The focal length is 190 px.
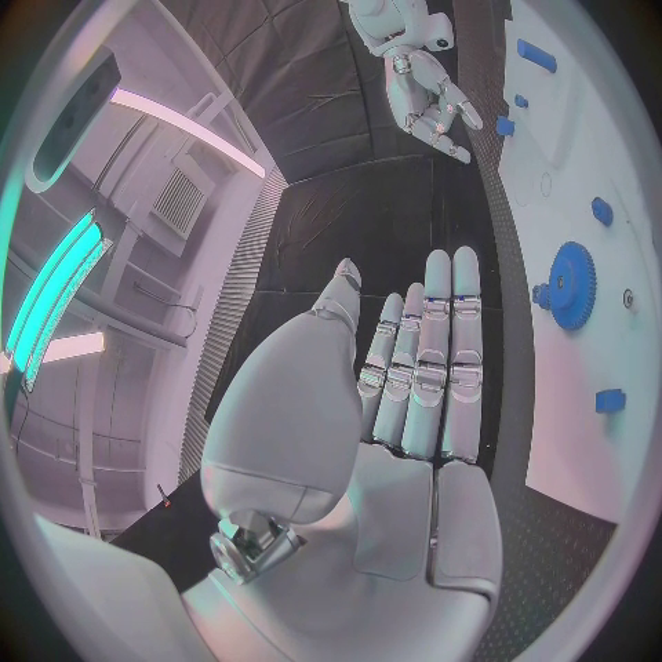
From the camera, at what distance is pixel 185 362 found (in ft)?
4.218

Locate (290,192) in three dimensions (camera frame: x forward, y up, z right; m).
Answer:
(1.144, 0.783, -0.305)

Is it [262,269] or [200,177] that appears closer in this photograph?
[262,269]

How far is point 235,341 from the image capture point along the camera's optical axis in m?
1.032

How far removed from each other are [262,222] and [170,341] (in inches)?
50.83

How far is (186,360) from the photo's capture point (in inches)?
50.47

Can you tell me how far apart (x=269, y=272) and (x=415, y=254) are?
78.3 cm

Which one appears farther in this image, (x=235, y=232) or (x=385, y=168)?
(x=235, y=232)

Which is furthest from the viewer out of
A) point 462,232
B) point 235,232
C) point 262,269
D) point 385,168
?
point 235,232

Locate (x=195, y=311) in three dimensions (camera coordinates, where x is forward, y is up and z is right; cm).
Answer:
(138.1, 15.4, -122.8)

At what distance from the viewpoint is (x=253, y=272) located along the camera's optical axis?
114.9 centimetres

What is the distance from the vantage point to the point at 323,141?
2.943 ft

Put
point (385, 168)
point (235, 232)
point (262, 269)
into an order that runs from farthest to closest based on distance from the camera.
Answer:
point (235, 232) > point (262, 269) > point (385, 168)

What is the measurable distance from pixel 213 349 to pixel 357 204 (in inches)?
46.70

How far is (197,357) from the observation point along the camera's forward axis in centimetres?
121.6

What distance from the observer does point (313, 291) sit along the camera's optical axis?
2.792ft

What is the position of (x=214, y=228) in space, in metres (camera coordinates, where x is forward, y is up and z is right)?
(1.617, 0.882, -1.260)

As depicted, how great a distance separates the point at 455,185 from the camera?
70.2 cm

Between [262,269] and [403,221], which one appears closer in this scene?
[403,221]

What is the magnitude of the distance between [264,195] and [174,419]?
5.617ft

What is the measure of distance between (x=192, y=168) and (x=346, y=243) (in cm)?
198.9

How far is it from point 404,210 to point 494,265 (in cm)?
44.2

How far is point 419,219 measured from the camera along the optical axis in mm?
728
